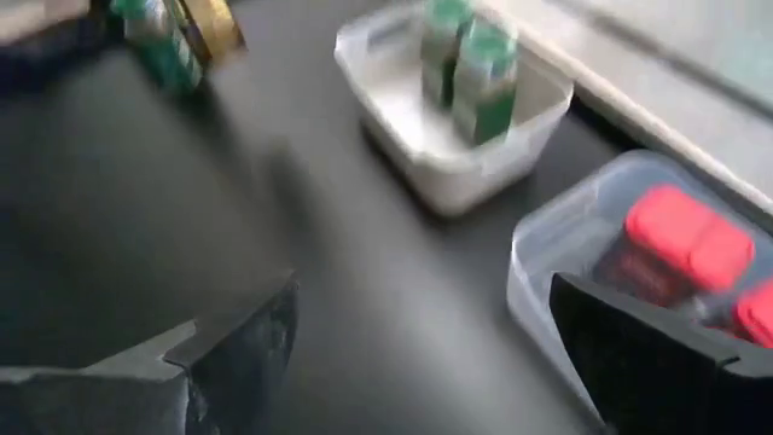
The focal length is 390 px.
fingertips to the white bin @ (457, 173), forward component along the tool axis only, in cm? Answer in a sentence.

The gripper's remaining advance to be level with the white bin @ (457, 173) is 20.2 cm.

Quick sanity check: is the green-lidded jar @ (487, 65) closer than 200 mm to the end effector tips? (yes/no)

No

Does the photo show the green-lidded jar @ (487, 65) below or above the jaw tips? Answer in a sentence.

In the photo, the green-lidded jar @ (487, 65) is above the jaw tips.

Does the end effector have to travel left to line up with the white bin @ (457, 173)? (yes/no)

No

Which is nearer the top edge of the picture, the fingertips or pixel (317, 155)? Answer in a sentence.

Pixel (317, 155) is nearer the top of the picture than the fingertips.

